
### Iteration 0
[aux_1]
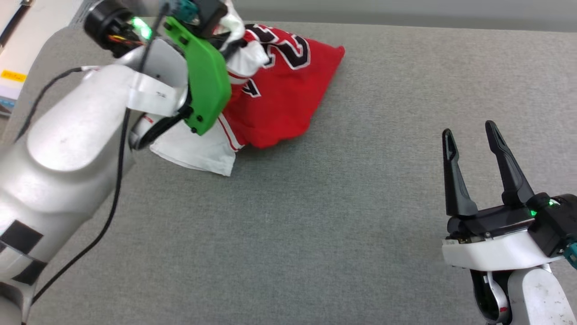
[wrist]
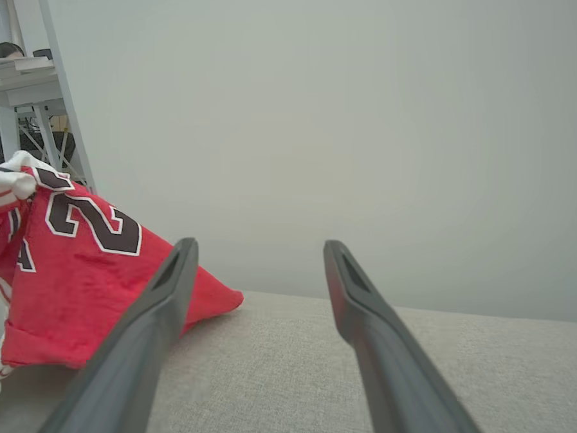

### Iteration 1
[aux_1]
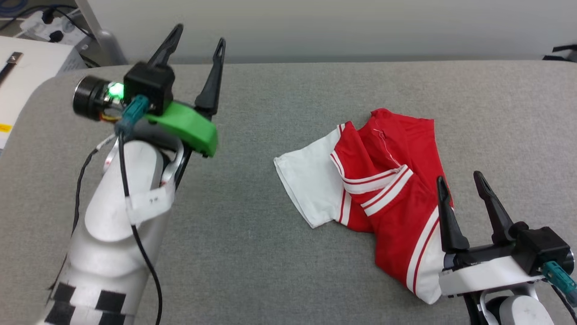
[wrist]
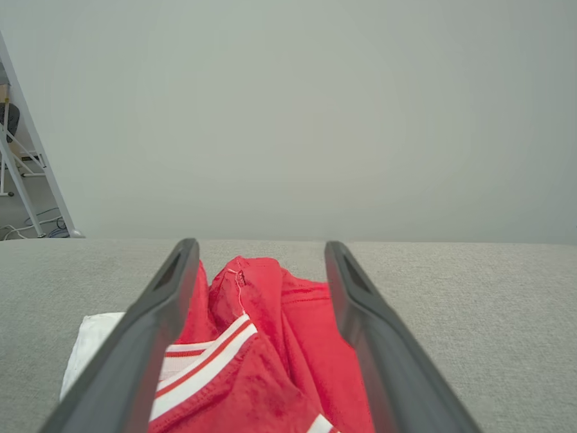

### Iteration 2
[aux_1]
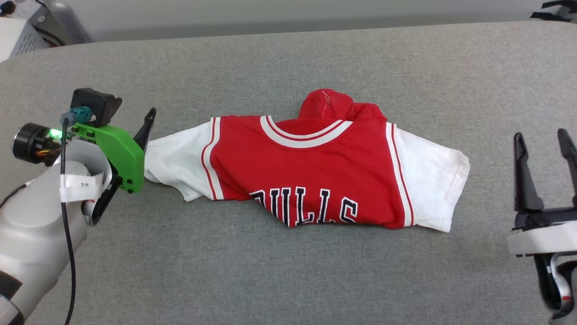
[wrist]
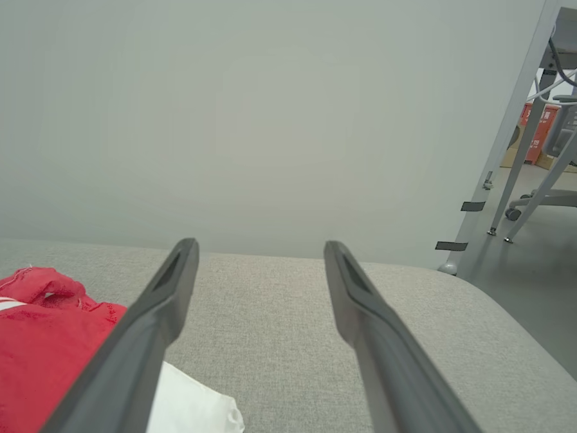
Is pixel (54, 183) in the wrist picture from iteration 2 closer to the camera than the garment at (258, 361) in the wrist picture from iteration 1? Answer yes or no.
No.

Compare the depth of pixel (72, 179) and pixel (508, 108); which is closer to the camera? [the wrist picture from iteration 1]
Pixel (508, 108).

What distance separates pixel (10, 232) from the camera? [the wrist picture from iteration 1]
137.8 centimeters.

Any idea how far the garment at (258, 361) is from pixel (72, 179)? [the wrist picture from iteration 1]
77.1 centimeters.

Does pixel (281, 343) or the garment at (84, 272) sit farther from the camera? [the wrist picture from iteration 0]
Pixel (281, 343).

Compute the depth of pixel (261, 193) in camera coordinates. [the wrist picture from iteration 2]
62.8 centimeters.

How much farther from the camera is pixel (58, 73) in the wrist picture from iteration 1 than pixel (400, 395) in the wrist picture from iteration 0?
54.5 centimeters.

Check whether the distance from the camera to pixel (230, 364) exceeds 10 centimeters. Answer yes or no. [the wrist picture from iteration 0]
Yes.

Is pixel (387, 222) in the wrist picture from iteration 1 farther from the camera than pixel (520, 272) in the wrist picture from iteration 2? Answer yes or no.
No.

